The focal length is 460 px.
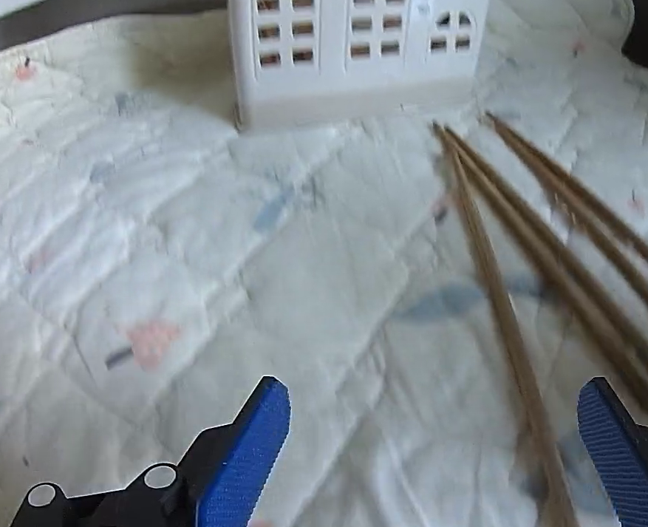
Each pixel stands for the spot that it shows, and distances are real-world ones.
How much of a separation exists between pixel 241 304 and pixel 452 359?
0.10 m

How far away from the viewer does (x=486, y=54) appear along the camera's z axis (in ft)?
1.39

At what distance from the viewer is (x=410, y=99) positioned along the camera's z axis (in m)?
0.33

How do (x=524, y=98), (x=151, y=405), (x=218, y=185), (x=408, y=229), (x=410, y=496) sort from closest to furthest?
(x=410, y=496) < (x=151, y=405) < (x=408, y=229) < (x=218, y=185) < (x=524, y=98)

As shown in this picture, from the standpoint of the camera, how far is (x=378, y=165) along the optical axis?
0.28m

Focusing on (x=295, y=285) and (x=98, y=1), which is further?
(x=98, y=1)

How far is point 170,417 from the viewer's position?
0.17m

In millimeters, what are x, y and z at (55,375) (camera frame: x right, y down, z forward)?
(-129, 50, 182)

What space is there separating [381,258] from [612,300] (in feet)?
0.38

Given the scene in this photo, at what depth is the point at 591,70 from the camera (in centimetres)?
41.2

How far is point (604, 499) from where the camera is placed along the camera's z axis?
12.6cm

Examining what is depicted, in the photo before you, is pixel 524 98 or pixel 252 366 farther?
pixel 524 98

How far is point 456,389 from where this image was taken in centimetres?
16.9

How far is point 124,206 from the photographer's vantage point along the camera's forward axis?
10.37 inches

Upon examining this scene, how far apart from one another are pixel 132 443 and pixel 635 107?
474 mm

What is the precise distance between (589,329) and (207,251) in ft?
0.62

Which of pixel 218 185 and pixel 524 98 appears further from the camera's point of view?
pixel 524 98

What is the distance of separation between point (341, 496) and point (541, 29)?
51.7 centimetres

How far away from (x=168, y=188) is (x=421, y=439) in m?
0.21

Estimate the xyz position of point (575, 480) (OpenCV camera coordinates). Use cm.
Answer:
(8.8, 8.1, 13.4)

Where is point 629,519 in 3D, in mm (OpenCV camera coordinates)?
(56, 51, 63)

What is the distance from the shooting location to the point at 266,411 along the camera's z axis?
0.10 metres

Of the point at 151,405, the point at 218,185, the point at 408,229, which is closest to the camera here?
the point at 151,405
